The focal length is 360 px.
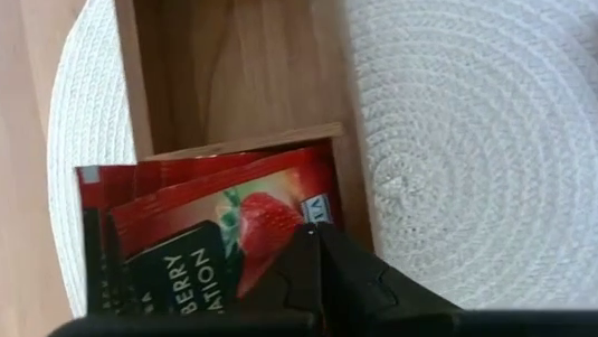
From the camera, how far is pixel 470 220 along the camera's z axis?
0.480ft

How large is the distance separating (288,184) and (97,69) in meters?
0.139

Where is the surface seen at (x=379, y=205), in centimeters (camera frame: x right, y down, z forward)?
(3.4, 1.5, 15.4)

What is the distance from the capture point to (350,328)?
0.071 meters

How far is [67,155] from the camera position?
191 mm

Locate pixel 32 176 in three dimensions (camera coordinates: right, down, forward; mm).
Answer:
(-154, 5, 200)

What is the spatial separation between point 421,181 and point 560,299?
6.6 cm

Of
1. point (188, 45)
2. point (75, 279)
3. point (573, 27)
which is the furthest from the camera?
point (75, 279)

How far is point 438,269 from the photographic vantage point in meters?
0.150

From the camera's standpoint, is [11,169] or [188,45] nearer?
[188,45]

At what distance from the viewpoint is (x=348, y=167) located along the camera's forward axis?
0.122 meters

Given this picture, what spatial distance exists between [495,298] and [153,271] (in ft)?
0.423

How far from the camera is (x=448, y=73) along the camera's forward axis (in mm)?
146

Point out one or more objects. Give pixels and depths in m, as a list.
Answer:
- red strawberry tea sachet [220,243]: 0.098 m

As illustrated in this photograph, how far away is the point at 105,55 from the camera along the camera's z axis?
0.598ft

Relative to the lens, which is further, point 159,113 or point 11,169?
point 11,169

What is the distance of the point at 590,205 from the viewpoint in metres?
0.137

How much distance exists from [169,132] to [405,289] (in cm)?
12.7
